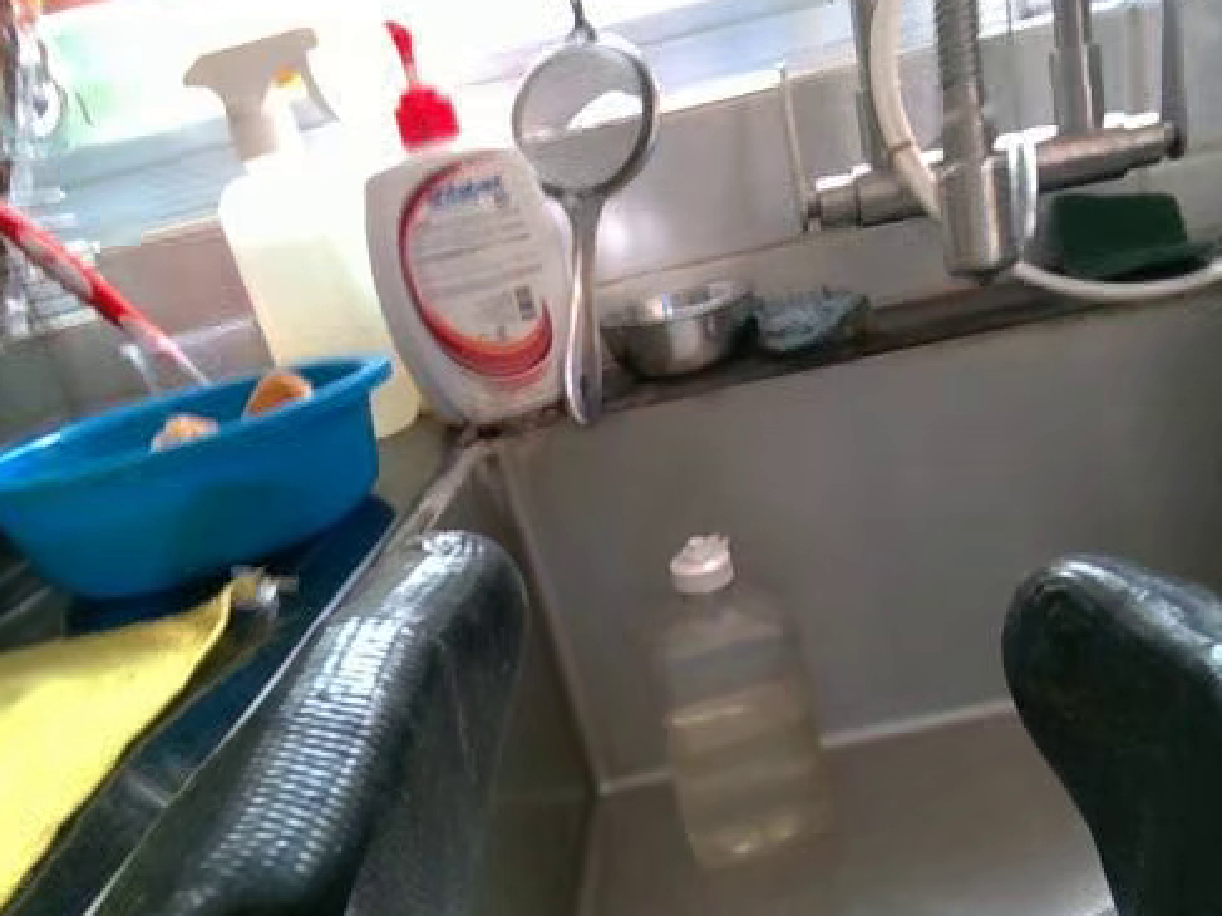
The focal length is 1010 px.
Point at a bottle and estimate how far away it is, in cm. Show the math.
Pixel: (738, 721)
Edges: (665, 711), (805, 681)
Apparent size = sqrt((805 - 665)**2 + (711 - 681)**2) = 143 px
Physical size ~ 7.2 cm
Depth = focal length * physical size / apparent size = 1010 * 7.2 / 143 = 50.9 cm
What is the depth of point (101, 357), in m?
0.546
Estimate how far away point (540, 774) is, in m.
0.477
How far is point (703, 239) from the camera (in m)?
0.538
